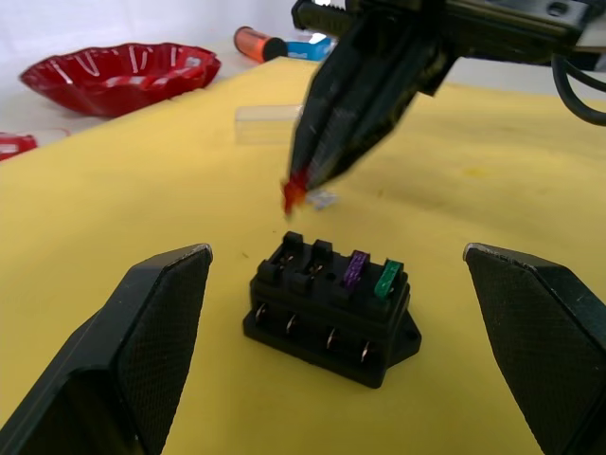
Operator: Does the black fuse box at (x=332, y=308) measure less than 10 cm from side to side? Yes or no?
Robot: yes
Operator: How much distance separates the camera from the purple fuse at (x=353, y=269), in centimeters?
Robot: approx. 15.2 cm
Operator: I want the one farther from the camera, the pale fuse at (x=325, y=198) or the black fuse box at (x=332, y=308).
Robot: the pale fuse
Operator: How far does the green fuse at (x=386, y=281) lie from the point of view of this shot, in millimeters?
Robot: approx. 145 mm
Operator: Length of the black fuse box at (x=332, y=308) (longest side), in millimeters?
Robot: approx. 76 mm
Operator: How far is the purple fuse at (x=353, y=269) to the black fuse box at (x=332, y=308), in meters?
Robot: approx. 0.018 m
